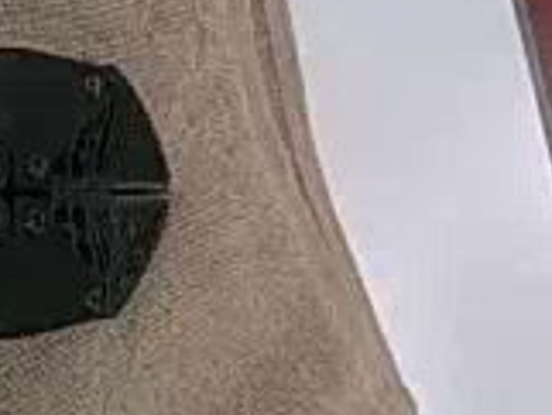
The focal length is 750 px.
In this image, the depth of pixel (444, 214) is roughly 32.0cm.
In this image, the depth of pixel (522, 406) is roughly 35.3cm.
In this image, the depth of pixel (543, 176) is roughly 37.4cm.
